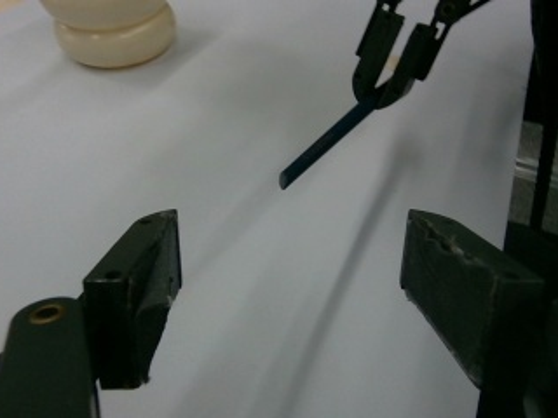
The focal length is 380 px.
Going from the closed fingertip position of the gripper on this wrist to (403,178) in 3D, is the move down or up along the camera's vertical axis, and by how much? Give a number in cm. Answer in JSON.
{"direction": "up", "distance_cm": 2.7}

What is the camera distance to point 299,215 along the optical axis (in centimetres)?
22.6

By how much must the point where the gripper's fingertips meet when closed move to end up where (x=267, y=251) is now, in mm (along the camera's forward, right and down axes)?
(95, -11, 16)

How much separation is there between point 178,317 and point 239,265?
41mm

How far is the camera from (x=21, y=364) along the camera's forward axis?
5.3cm

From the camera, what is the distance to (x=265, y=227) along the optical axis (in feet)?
0.72

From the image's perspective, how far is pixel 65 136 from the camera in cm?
26.3

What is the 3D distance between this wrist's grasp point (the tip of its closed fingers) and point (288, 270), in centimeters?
9.2

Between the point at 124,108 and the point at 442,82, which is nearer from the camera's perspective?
the point at 124,108

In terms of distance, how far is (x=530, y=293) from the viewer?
6.7 centimetres

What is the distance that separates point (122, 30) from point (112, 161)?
11.8cm

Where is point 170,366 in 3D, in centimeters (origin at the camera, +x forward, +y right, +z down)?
(16.8, -4.9, 7.1)

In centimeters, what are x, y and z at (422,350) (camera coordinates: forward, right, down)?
(17.8, 6.7, 6.6)

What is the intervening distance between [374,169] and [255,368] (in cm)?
14.7

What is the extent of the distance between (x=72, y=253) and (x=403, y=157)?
0.704ft

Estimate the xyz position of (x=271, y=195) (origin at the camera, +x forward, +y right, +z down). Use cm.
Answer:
(23.4, -0.5, -0.8)

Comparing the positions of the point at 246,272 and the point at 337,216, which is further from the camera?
the point at 337,216

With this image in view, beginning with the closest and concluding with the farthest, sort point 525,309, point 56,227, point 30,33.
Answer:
1. point 525,309
2. point 56,227
3. point 30,33

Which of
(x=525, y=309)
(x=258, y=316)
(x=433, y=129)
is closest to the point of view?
(x=525, y=309)

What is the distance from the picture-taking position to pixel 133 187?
235 millimetres

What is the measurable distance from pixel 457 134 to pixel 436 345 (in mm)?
161

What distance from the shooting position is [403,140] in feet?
0.89

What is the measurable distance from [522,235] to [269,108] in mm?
208

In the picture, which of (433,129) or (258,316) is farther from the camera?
(433,129)

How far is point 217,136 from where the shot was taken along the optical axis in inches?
10.53

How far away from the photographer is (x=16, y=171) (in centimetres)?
24.0

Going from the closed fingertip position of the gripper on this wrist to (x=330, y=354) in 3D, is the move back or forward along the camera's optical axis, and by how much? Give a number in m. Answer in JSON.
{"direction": "forward", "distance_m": 0.061}
